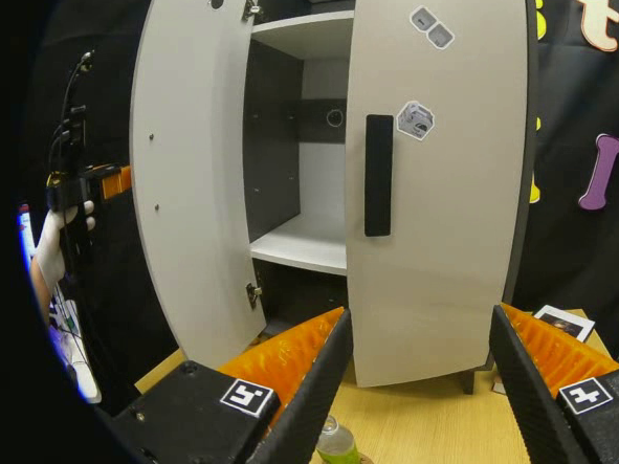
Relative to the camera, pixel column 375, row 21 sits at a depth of 31.5 cm.
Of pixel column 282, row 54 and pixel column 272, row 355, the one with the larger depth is pixel column 282, row 54.
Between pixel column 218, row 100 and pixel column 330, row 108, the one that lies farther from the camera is pixel column 330, row 108.
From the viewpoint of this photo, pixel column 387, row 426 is 49.5 cm away.
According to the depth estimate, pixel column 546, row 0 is 52.0 cm from the camera.
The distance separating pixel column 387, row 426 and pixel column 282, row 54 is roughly 91.7 cm.
